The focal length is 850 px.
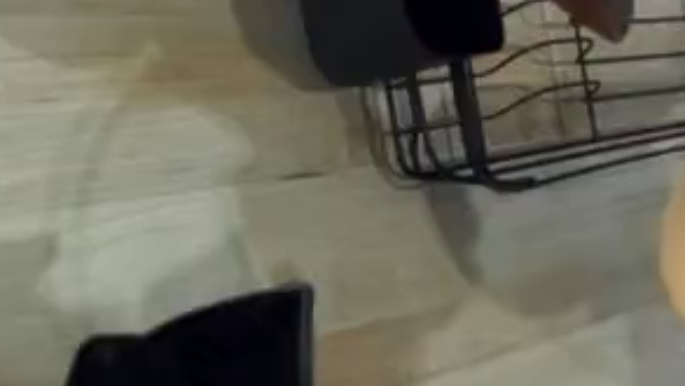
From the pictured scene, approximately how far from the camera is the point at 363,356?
49.4 centimetres

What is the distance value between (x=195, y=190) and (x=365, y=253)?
0.378 ft

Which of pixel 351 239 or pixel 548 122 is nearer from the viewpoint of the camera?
pixel 351 239

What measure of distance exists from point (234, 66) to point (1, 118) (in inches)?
5.03

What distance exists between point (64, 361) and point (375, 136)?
223mm

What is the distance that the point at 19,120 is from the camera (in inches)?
15.41

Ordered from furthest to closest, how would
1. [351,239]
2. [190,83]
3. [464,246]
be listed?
1. [464,246]
2. [351,239]
3. [190,83]

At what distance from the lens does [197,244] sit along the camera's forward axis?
43.9 cm

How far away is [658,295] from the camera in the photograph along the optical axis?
0.664m

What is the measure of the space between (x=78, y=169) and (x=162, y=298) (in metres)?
0.076

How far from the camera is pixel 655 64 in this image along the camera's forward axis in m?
0.683

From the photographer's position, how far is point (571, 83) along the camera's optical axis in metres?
0.622

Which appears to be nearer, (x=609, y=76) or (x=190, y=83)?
(x=190, y=83)

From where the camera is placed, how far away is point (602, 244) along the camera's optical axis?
0.629 metres

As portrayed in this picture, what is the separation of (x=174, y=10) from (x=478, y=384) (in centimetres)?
29.8

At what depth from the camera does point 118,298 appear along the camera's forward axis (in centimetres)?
41.1

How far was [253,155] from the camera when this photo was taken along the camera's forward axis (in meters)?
0.462

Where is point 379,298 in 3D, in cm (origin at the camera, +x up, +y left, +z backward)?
(-6.3, -2.2, -50.5)

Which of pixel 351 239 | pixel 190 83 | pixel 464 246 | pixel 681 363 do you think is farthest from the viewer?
pixel 681 363

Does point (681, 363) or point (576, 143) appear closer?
point (576, 143)

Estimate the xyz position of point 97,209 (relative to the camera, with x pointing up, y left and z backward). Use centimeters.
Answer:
(-0.8, 11.9, -40.8)

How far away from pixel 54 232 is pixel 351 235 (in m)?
0.173

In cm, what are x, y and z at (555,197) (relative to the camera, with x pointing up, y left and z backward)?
(-0.4, -14.9, -60.4)
